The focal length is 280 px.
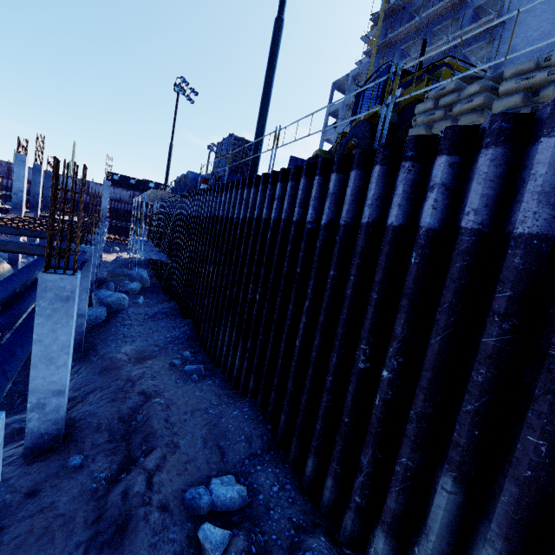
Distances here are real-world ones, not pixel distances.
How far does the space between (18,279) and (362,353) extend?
1462 centimetres

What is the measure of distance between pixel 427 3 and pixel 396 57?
5.94 meters

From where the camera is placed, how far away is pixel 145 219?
50281 mm

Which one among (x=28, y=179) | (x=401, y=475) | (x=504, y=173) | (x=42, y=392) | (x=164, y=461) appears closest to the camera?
(x=504, y=173)

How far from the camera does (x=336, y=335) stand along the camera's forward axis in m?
4.64

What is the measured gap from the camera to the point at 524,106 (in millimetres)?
3572

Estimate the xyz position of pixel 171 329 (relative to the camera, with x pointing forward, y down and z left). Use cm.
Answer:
(1224, 228, 469)

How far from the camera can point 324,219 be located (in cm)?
519

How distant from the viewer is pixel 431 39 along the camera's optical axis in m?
30.2

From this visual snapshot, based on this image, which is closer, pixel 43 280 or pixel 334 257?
pixel 334 257

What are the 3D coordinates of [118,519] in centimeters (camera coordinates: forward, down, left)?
(418, 365, 239)

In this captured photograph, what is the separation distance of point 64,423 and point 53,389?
49.1 inches

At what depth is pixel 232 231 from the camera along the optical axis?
9047mm

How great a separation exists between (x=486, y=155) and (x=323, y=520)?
559 cm

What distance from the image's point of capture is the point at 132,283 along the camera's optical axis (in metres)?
17.8

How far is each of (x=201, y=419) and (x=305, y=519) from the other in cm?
295

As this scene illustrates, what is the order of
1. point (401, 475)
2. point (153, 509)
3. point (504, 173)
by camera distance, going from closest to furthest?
point (504, 173), point (401, 475), point (153, 509)

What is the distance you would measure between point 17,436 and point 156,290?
41.5 ft

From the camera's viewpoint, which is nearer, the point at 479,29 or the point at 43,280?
the point at 479,29

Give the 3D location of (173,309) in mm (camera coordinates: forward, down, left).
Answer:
(14359, 1638, 5407)

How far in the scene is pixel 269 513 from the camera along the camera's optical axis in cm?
441

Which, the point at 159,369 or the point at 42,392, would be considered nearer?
the point at 42,392

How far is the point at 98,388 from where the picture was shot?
8.00 m
